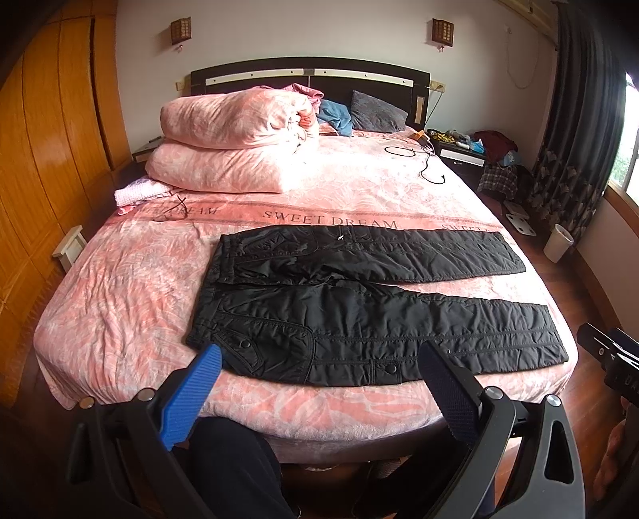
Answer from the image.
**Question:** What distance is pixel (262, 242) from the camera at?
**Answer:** around 618 mm

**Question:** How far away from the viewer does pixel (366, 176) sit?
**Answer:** around 975 mm

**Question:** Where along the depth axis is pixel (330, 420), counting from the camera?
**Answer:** around 344 mm

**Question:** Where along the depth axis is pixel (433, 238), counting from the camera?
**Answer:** around 664 mm

